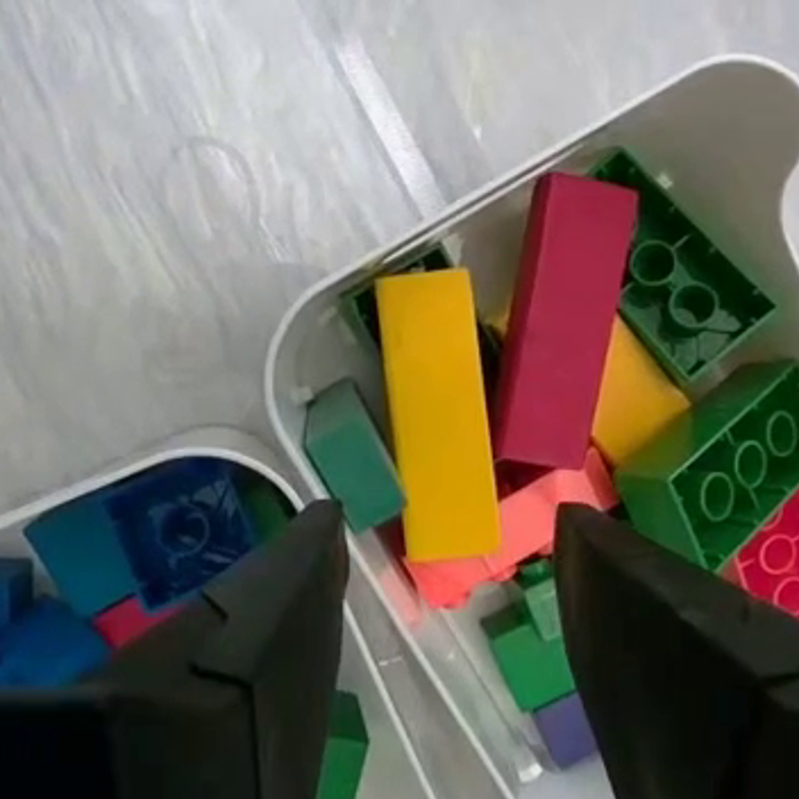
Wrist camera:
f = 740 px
Prompt: Tell me if the red bar seen at (561,314) is on the right or left side of the gripper as shown in the photo.
a) right
b) left
Response: a)

Prompt: Compared with the yellow bar seen at (434,411), which side is the red bar seen at (561,314) on in the image, left or right?
a) right
b) left
Response: a)

Prompt: up or down in the image to move the gripper away from the red bar seen at (561,314)?
a) up
b) down
Response: b)

